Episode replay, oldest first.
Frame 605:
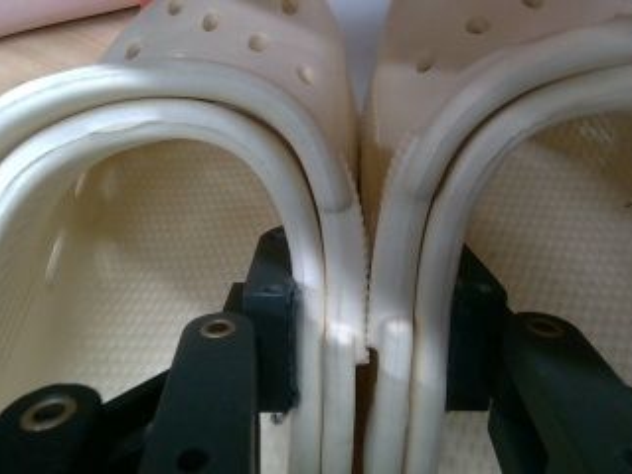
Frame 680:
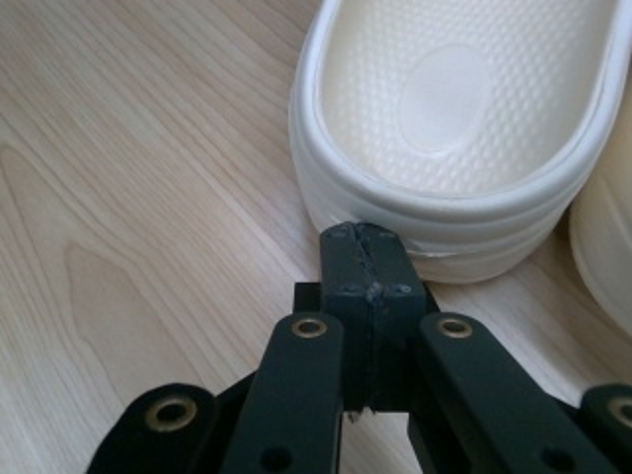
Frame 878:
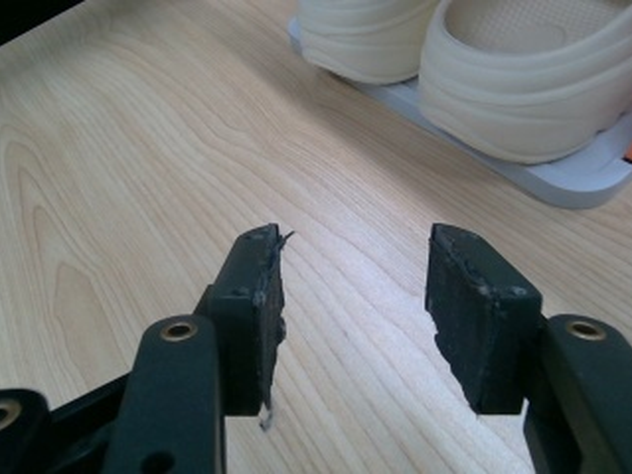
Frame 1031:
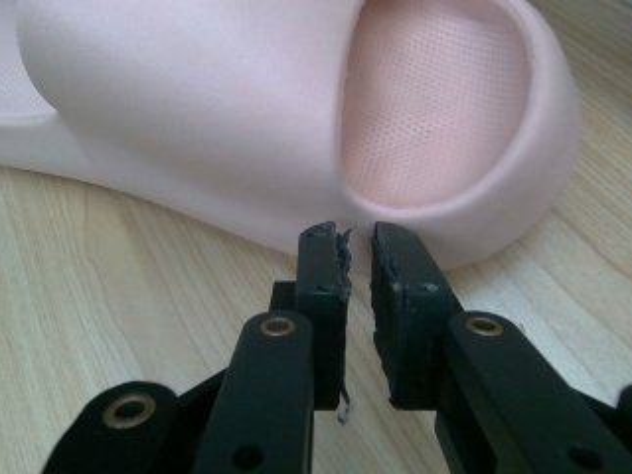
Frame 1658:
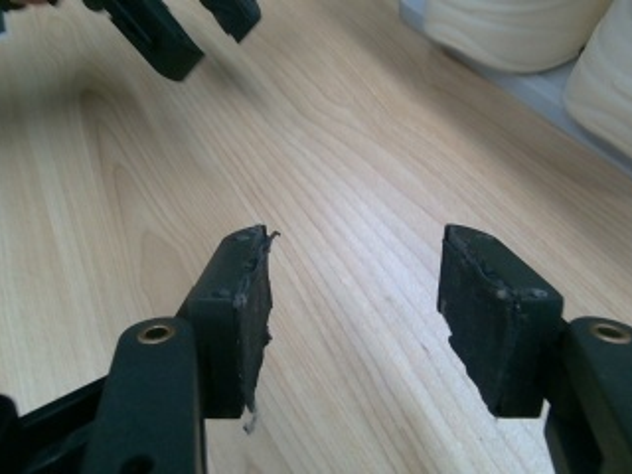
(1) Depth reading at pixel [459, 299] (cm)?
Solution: The distance between the lens and pixel [459, 299] is 9.1 centimetres.
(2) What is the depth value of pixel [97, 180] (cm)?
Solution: From the lens, pixel [97, 180] is about 25.5 centimetres away.
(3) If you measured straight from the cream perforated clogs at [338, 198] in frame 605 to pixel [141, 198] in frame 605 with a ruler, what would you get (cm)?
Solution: Between the cream perforated clogs at [338, 198] in frame 605 and pixel [141, 198] in frame 605, the distance is 12.0 centimetres.
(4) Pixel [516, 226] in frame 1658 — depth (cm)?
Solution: From the lens, pixel [516, 226] in frame 1658 is about 19.0 centimetres away.
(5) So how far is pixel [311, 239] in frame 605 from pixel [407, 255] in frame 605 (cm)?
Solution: A string stretched from pixel [311, 239] in frame 605 to pixel [407, 255] in frame 605 would measure 1.9 centimetres.
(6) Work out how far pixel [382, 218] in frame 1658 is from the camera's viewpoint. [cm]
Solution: The camera is separated from pixel [382, 218] in frame 1658 by 20.5 centimetres.
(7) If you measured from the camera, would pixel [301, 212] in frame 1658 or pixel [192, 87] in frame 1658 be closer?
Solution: Between pixel [301, 212] in frame 1658 and pixel [192, 87] in frame 1658, the one that comes first in depth is pixel [301, 212] in frame 1658.
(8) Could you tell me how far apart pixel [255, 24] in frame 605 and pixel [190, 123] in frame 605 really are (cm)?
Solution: A straight line from pixel [255, 24] in frame 605 to pixel [190, 123] in frame 605 would be 4.9 centimetres long.
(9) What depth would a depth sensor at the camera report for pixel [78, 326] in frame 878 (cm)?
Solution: The distance between the lens and pixel [78, 326] in frame 878 is 21.6 centimetres.
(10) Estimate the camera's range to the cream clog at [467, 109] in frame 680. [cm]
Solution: The range from the camera to the cream clog at [467, 109] in frame 680 is 10.8 centimetres.
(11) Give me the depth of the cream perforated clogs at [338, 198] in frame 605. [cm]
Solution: The cream perforated clogs at [338, 198] in frame 605 lies at roughly 8.2 centimetres from the camera.
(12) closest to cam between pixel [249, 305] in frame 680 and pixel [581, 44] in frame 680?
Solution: Out of pixel [249, 305] in frame 680 and pixel [581, 44] in frame 680, closest to the camera is pixel [581, 44] in frame 680.
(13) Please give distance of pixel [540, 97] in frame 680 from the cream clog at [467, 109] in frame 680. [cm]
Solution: A string stretched from pixel [540, 97] in frame 680 to the cream clog at [467, 109] in frame 680 would measure 1.7 centimetres.
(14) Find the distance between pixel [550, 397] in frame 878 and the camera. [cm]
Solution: From where the picture was taken, pixel [550, 397] in frame 878 is about 6.8 centimetres away.
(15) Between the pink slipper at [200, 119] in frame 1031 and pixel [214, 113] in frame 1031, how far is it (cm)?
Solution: The direct distance between pixel [214, 113] in frame 1031 and the pink slipper at [200, 119] in frame 1031 works out to 0.3 centimetres.
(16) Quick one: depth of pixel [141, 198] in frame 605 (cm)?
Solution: Looking through the camera, pixel [141, 198] in frame 605 is about 17.5 centimetres away.
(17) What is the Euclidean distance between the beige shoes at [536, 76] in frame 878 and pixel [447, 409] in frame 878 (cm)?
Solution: In the real scene, the beige shoes at [536, 76] in frame 878 and pixel [447, 409] in frame 878 are separated by 13.1 centimetres, point to point.
